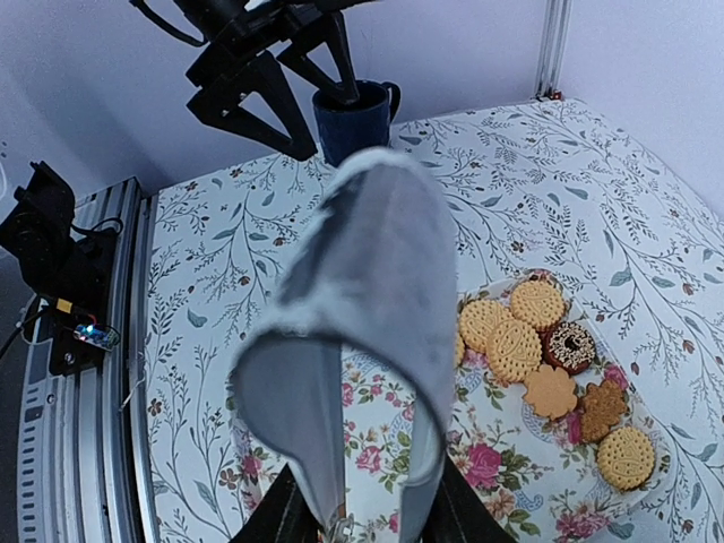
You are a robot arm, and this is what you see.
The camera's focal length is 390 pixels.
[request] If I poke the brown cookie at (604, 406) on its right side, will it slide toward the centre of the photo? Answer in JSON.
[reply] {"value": "yes"}
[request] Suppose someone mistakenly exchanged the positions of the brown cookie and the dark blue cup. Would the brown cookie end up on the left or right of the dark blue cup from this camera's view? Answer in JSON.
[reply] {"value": "left"}
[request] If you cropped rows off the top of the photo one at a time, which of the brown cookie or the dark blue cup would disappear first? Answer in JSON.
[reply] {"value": "the dark blue cup"}
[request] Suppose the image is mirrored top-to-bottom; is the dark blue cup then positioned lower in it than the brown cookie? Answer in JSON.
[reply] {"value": "yes"}
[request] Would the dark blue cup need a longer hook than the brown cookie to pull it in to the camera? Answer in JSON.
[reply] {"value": "yes"}
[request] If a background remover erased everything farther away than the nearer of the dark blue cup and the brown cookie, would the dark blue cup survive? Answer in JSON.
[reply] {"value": "no"}
